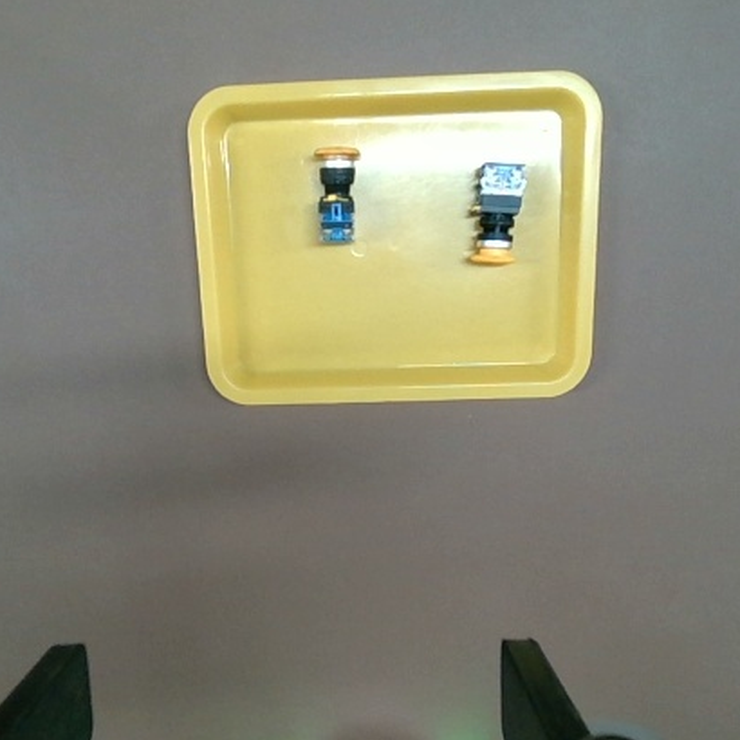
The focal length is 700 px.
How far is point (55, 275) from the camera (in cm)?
62.6
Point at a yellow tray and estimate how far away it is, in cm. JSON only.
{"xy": [379, 316], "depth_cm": 62.3}
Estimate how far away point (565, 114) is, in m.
0.57
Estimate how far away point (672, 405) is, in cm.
62.5
